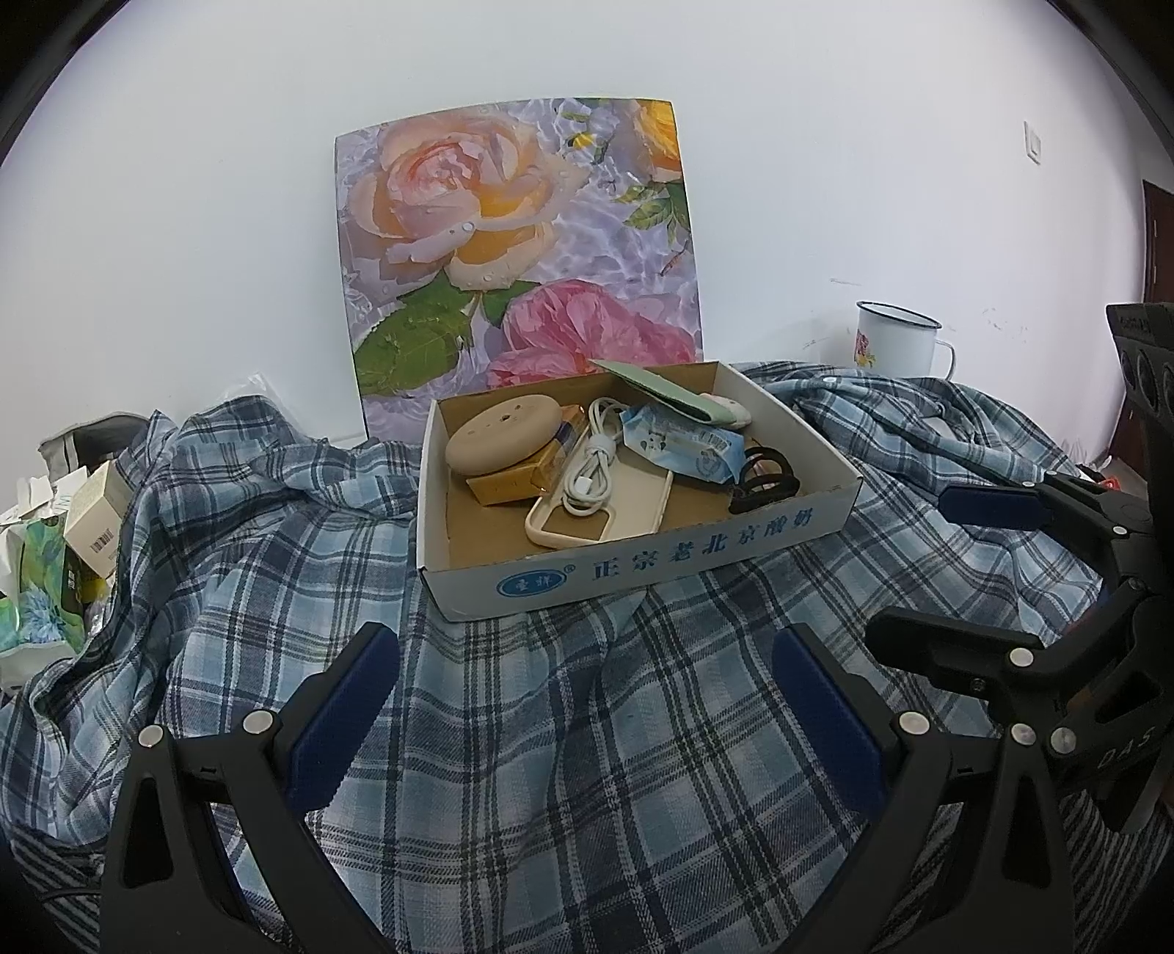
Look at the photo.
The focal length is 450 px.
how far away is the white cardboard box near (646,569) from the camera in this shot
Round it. 0.22 m
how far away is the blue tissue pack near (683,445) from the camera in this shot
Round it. 0.28 m
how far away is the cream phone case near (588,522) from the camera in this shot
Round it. 0.27 m
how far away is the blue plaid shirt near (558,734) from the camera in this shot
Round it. 0.15 m
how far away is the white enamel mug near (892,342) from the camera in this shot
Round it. 0.37 m
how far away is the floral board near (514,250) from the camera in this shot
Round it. 0.32 m
